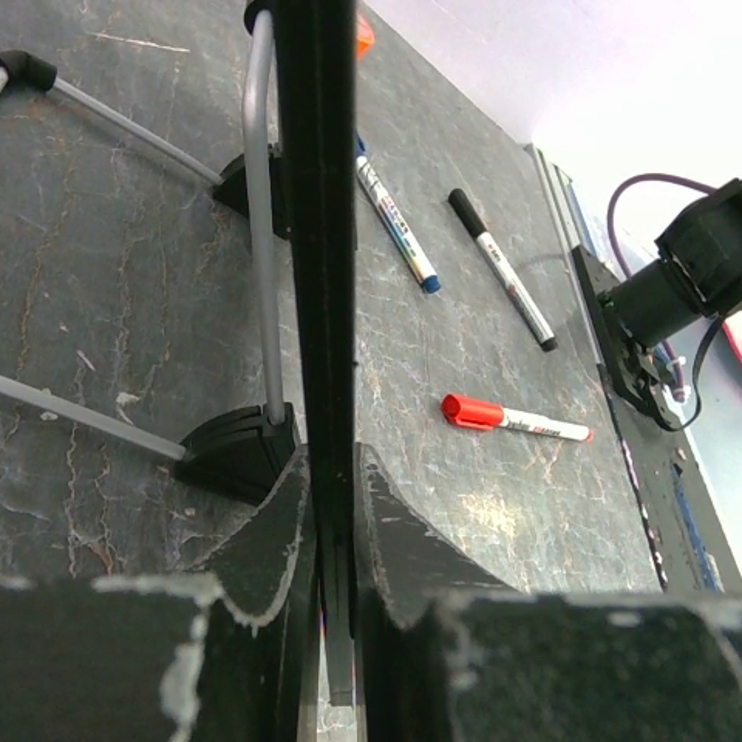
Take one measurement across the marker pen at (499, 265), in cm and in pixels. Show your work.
Actual size ≈ 13.9 cm
Edges: (453, 192), (553, 348)
Size in pixels = √((553 − 453)² + (348 − 192)²) = 185 px
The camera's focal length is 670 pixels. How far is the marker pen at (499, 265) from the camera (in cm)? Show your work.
Distance from the camera = focal length × actual size / size in pixels = 670 × 13.9 / 185 = 50.3 cm
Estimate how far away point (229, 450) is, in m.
0.210
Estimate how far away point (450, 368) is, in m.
0.369
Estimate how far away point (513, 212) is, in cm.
60.8
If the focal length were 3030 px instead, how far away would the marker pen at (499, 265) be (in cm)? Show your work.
Distance from the camera = focal length × actual size / size in pixels = 3030 × 13.9 / 185 = 227.7 cm
